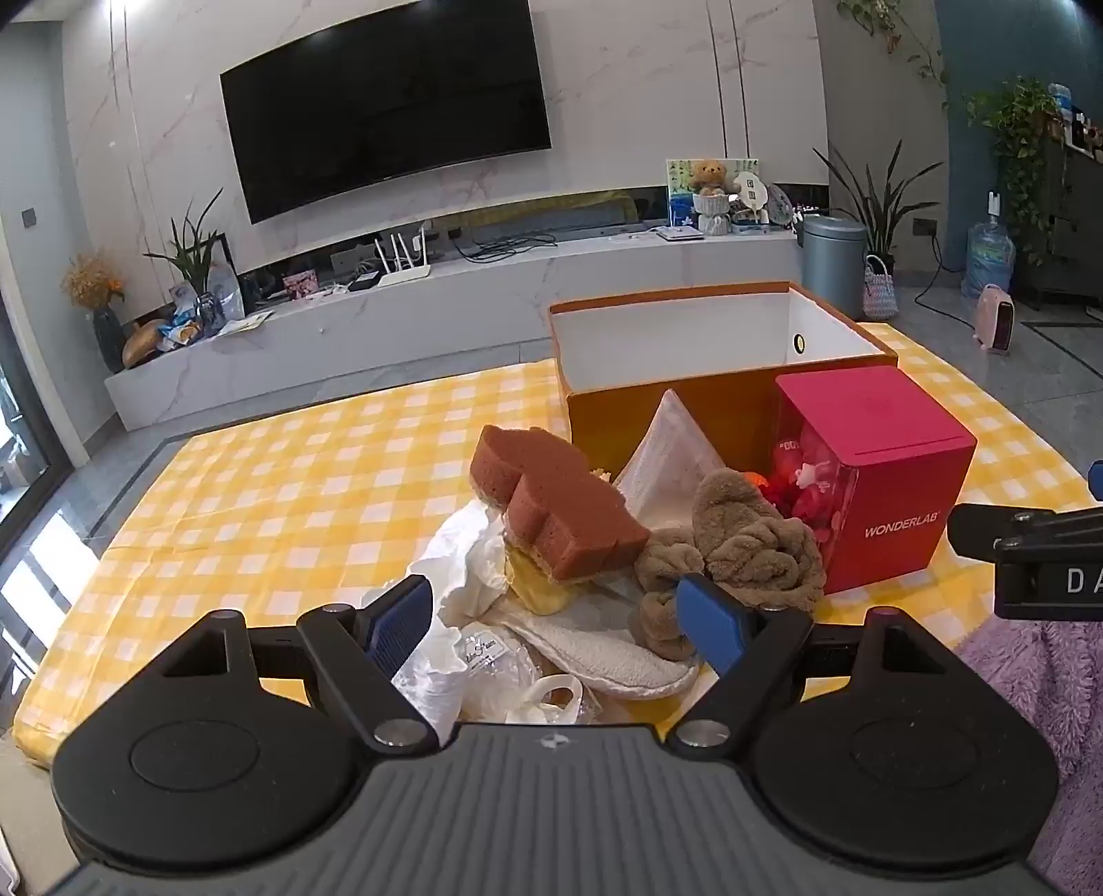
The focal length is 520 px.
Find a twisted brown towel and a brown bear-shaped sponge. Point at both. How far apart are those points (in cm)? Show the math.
Twisted brown towel: pixel (764, 558), depth ≈ 28.9 cm
Brown bear-shaped sponge: pixel (564, 515), depth ≈ 27.5 cm
Difference across the image ≈ 12.5 cm
Depth difference = 28.9 - 27.5 = 1.4 cm
Distance = √(difference across the image² + depth difference²) = √(12.5² + 1.4²) = 12.6 cm
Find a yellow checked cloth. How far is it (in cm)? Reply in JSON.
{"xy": [277, 517], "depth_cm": 47.6}
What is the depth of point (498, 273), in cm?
170.3
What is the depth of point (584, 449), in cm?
38.6
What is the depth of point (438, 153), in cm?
157.5
